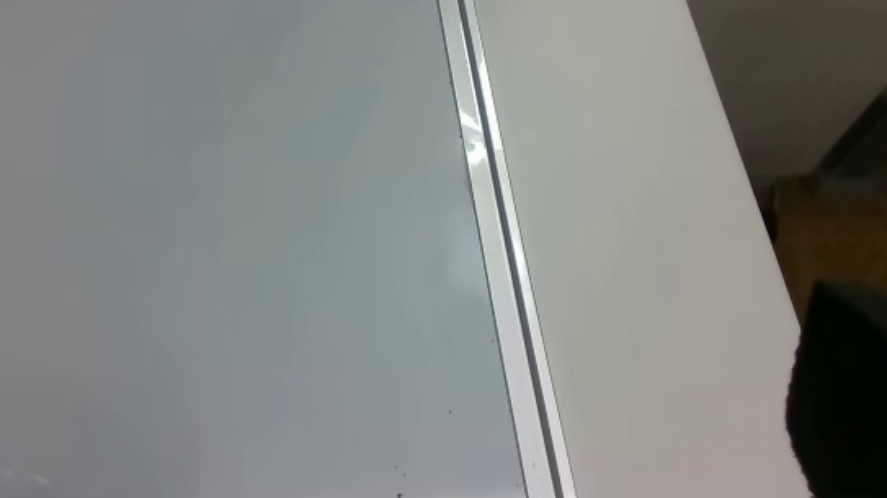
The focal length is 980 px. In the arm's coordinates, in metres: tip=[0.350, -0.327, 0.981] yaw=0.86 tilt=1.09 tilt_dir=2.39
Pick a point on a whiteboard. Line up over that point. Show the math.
Whiteboard: pixel (170, 69)
Spot straight below the gripper: below the picture
Gap right in the picture: about -0.071 m
Gap up in the picture: about 0.256 m
Picture right, in the arm's axes = (cos(yaw), sin(yaw)) = (cos(0.86), sin(0.86)) = (0.652, 0.758)
Picture up, in the arm's axes = (-sin(yaw), cos(yaw)) = (-0.758, 0.652)
Move = gap right * picture right + gap up * picture up = -0.071 * (0.652, 0.758) + 0.256 * (-0.758, 0.652) = (-0.240, 0.113) m
Target = tip + move = (0.350, -0.327) + (-0.240, 0.113) = (0.110, -0.214) m
Distance to move = sqrt((-0.240)^2 + 0.113^2) = 0.265 m
Lined up already (within 0.02 m)? 0.265 >= 0.02, so no
